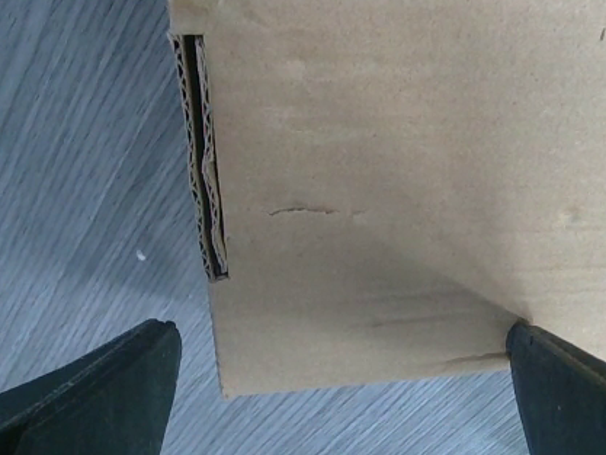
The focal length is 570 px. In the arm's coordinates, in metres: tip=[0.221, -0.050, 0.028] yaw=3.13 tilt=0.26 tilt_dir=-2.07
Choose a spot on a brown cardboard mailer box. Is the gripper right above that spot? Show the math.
Brown cardboard mailer box: at (468, 121)
Where the gripper would land: (343, 333)
Error right in the picture ≈ 0.022 m
Error up in the picture ≈ 0.062 m
Picture right, in the arm's axes = (cos(yaw), sin(yaw)) = (cos(3.13), sin(3.13)) = (-1.000, 0.012)
Picture up, in the arm's axes = (-sin(yaw), cos(yaw)) = (-0.012, -1.000)
Move = error right · picture right + error up · picture up = 0.022 · (-1.000, 0.012) + 0.062 · (-0.012, -1.000) = (-0.023, -0.062) m
New position = tip + move = (0.221, -0.050) + (-0.023, -0.062) = (0.198, -0.112) m
Distance to move = √((-0.023)² + (-0.062)²) = 0.066 m
Lined up (within 0.02 m)? 0.066 ≥ 0.02, so no
